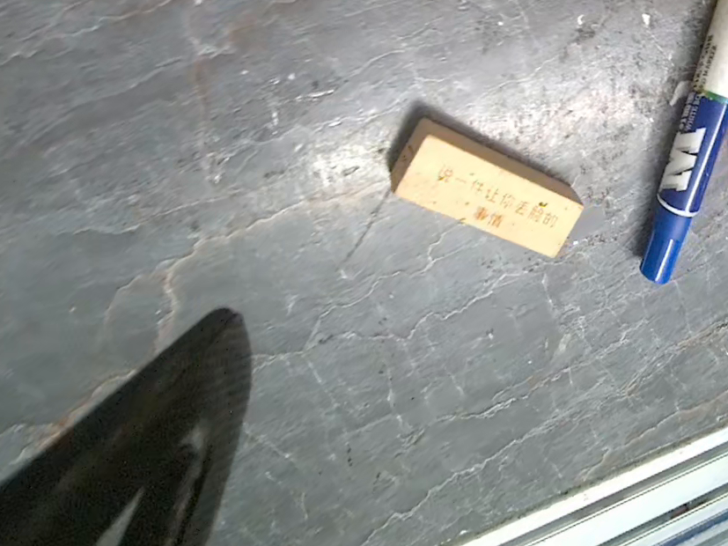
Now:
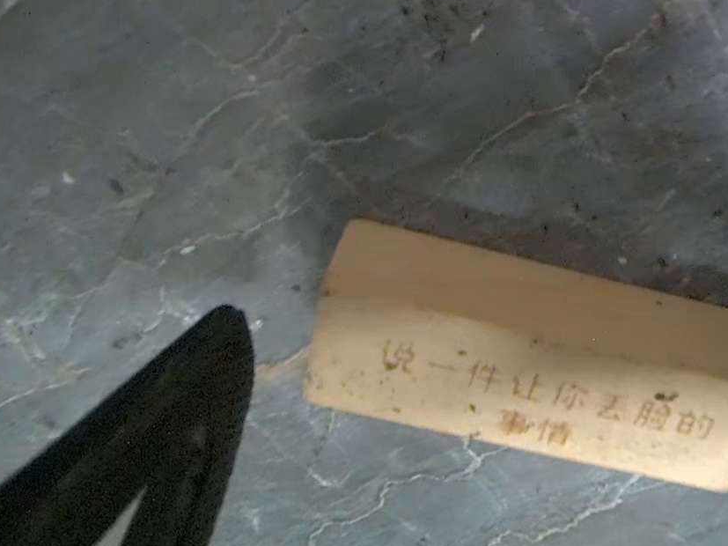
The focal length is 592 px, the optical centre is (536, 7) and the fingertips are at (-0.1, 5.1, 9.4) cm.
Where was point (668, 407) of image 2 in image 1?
[542, 209]
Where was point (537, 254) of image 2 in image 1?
[494, 146]
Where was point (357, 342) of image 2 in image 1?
[431, 164]
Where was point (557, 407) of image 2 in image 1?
[500, 206]
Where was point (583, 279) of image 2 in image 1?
[511, 159]
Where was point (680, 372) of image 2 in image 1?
[549, 192]
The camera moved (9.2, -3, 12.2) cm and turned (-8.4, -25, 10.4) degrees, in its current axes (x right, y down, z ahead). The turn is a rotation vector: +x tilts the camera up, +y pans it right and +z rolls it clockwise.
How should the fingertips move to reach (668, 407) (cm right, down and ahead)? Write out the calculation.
In image 1: (542, 209)
Lens distortion: small
Corrected for the turn = (542, 209) rotated by (8.4, 25, -10.4) degrees = (846, 104)
Disparity in y = 104 - 407 = -303 px
Pixels from centre = 104 - 7 = 97 px
Depth = (focal length × move down - pixels from centre × move ahead) / disparity = (592 × (-3) - 97 × 12.2) / (-303) = (-1776 - 1183.4) / (-303) = -2959.4 / (-303) = 9.8 cm
Right of the camera ≈ 2.2 cm
Down from the camera ≈ 6.2 cm
Offset = (right, down, depth) - fingertips = (2.2, 6.2, 9.8) - (-0.1, 5.1, 9.4) = (2.3, 1.1, 0.4) cm
Is that point where the fingertips would close? maybe
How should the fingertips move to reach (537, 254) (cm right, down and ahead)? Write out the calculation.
In image 1: (494, 146)
Lens distortion: small
Corrected for the turn = (494, 146) rotated by (8.4, 25, -10.4) degrees = (779, 44)
Disparity in x = 779 - 537 = 242 px
Pixels from centre = 779 - 536 = 243 px
Depth = (focal length × move right - pixels from centre × move ahead) / disparity = (592 × 9.2 - 243 × 12.2) / 242 = (5446.4 - 2964.6) / 242 = 2481.8 / 242 = 10.3 cm
Right of the camera ≈ 0.0 cm
Down from the camera ≈ 4.0 cm
Offset = (right, down, depth) - fingertips = (0.0, 4.0, 10.3) - (-0.1, 5.1, 9.4) = (0.1, -1.1, 0.9) cm
Is that point where the fingertips would close? maybe
